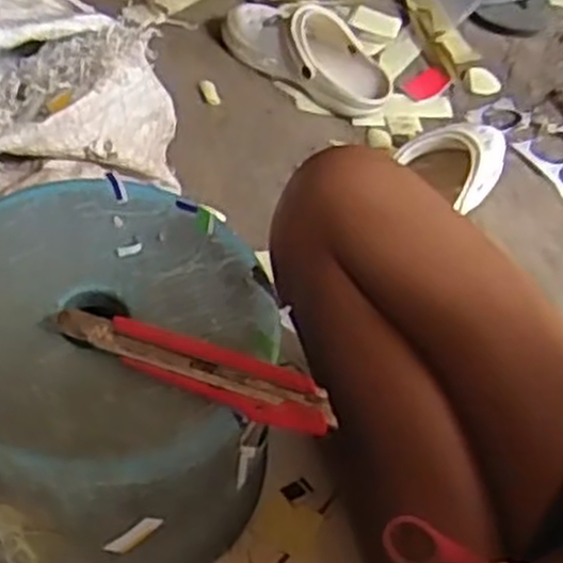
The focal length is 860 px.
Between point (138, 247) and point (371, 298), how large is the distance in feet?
0.555

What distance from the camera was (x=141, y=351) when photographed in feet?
1.619

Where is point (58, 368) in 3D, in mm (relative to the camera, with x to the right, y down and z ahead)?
(-128, 50, 482)

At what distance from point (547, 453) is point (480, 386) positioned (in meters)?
0.062

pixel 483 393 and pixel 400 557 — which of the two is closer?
pixel 400 557

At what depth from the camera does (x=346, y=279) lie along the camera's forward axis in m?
0.610

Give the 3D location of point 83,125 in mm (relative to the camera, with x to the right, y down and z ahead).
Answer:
(-173, -136, 753)

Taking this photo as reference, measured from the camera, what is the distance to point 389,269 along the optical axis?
613 millimetres

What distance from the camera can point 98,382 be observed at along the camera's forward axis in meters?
0.480

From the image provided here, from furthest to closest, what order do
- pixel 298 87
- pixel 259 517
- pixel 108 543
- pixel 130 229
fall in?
pixel 298 87
pixel 259 517
pixel 130 229
pixel 108 543

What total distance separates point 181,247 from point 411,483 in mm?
215

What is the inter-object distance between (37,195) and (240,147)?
49.2cm

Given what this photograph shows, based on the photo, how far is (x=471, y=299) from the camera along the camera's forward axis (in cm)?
61.4

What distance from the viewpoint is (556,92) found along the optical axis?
3.811 feet

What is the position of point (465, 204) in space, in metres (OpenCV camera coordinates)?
(0.193, -0.080, 0.945)

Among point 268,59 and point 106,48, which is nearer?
point 106,48

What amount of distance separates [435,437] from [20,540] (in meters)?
0.269

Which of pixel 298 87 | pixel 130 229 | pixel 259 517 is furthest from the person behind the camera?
pixel 298 87

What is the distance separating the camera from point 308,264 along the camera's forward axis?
0.619 meters

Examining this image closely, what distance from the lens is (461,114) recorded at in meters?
1.148

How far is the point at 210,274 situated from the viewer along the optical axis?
0.541 metres

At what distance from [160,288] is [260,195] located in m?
0.446

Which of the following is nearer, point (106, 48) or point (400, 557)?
point (400, 557)
